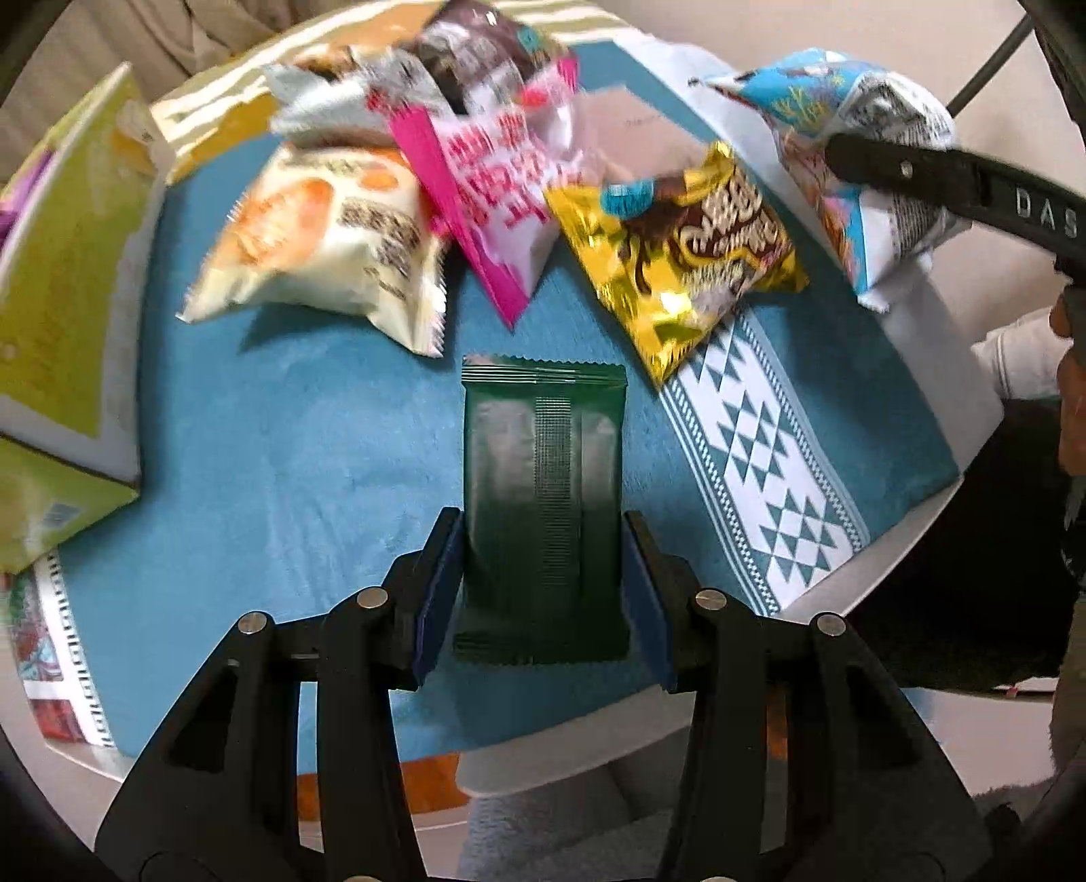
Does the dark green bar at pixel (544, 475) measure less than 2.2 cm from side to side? no
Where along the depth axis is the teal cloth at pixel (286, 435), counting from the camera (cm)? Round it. 16 cm
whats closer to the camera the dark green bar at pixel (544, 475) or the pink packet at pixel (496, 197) the dark green bar
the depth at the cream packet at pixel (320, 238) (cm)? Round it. 13 cm
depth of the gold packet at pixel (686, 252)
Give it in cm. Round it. 15 cm
